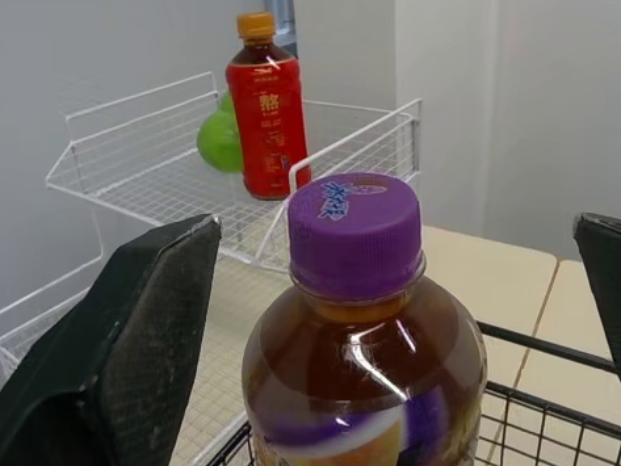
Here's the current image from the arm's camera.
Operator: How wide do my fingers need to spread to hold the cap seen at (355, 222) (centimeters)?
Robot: 2.5 cm
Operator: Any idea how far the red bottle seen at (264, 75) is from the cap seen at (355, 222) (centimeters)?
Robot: 26.3 cm
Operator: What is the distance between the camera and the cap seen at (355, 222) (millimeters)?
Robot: 93 mm
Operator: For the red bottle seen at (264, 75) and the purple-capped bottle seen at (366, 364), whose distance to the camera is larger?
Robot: the red bottle
